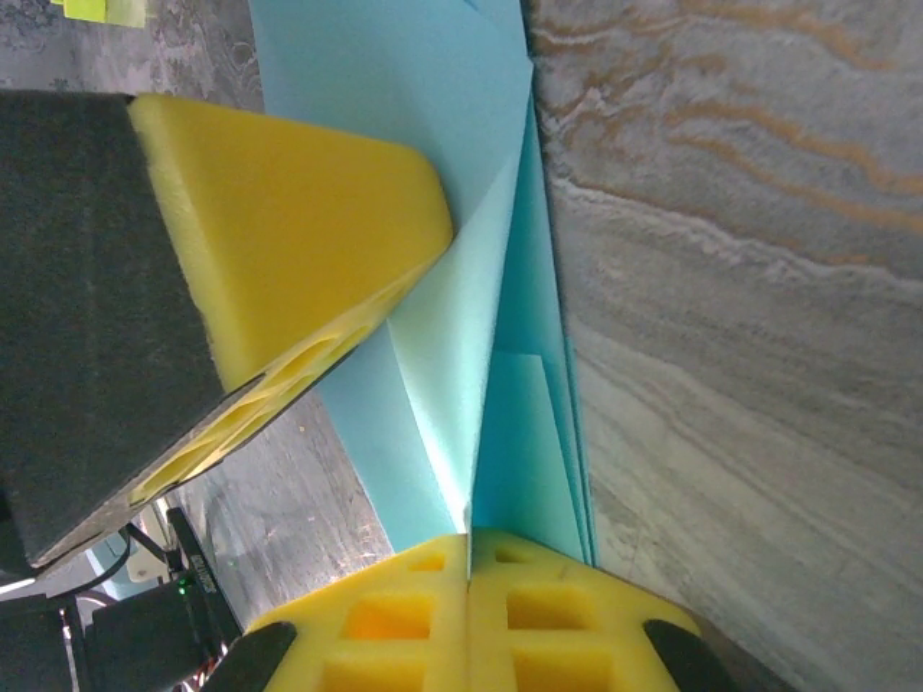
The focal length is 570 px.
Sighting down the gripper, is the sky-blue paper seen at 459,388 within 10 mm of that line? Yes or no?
No.

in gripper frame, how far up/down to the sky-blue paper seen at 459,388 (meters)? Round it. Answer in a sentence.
For the arm to point straight at the sky-blue paper seen at 459,388, its up/down shift in gripper coordinates is 0.03 m up.

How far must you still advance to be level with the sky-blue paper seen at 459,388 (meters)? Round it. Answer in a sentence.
The along-axis distance from the fingertips to the sky-blue paper seen at 459,388 works out to 0.01 m.

